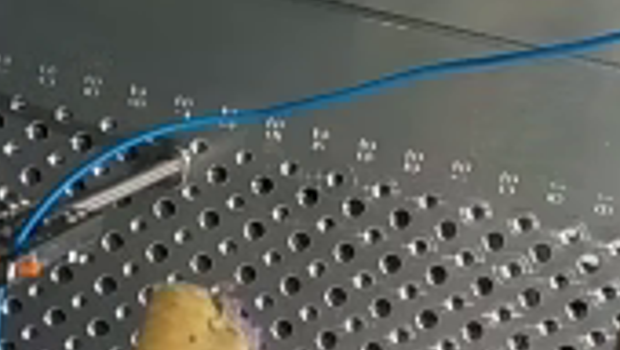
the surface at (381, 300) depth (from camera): 18.3in
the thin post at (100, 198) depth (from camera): 15.7in
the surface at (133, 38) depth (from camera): 18.3in
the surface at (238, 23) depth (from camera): 17.9in
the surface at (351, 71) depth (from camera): 17.6in
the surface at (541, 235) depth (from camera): 17.3in
